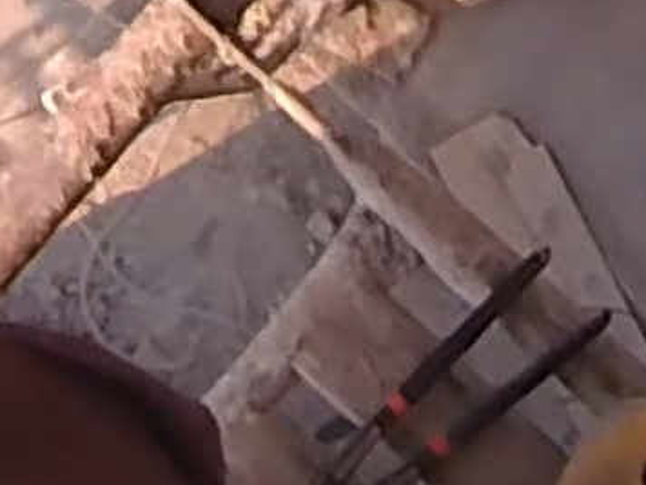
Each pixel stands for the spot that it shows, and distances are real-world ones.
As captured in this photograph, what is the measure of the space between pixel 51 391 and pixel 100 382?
2.5 centimetres

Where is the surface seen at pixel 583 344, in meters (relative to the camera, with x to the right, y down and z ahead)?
(0.148, 0.058, 0.777)

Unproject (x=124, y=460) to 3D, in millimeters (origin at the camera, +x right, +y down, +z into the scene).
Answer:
(-73, 80, 514)

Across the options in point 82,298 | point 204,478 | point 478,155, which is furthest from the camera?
point 82,298

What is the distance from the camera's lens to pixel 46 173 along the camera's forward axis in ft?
2.568

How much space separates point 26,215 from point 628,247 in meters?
1.899

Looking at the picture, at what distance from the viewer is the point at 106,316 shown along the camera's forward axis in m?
2.910

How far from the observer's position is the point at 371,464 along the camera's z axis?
792mm

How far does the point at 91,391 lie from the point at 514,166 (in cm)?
213.8

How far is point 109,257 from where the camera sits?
2.878 meters

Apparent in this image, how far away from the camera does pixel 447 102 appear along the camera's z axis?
102.58 inches

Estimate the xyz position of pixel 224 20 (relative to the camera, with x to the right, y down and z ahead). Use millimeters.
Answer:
(-55, -123, 779)

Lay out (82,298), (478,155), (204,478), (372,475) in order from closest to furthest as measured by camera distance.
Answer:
(204,478) < (372,475) < (478,155) < (82,298)

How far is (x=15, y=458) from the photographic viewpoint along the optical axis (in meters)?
0.477

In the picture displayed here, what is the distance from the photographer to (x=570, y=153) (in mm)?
2537

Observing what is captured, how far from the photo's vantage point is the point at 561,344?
30.77 inches

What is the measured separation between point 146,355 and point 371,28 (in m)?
0.860

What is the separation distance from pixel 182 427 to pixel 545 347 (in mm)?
302

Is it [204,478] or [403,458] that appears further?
[403,458]

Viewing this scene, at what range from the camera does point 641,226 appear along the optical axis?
250.8 cm

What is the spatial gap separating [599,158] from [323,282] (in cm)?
181.0

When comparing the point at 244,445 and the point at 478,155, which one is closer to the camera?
the point at 244,445

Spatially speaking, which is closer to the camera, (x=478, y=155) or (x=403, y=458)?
(x=403, y=458)
